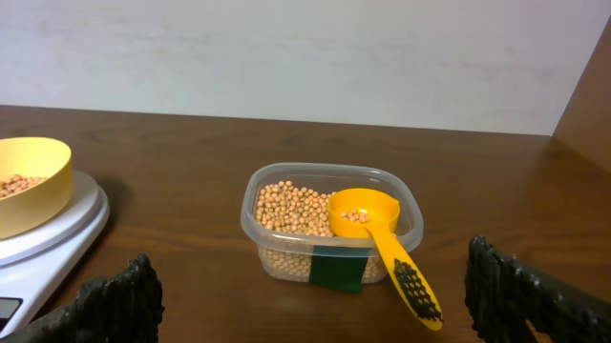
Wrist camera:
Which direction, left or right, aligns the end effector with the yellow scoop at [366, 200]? right
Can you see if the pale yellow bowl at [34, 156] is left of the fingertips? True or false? true
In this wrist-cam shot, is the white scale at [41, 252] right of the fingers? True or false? false
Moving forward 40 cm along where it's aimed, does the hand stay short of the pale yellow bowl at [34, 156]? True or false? false
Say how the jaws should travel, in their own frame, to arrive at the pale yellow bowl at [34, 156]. left: 28.0 cm, down: 4.9 cm, forward: 22.2 cm
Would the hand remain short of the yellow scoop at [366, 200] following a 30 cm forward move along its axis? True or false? false
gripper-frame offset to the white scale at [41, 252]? left: 23.1 cm, down: 10.8 cm, forward: 14.2 cm
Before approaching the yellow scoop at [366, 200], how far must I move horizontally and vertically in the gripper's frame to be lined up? right: 6.2 cm, down: 8.4 cm
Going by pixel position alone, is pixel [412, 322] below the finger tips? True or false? true
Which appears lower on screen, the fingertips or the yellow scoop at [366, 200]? the fingertips
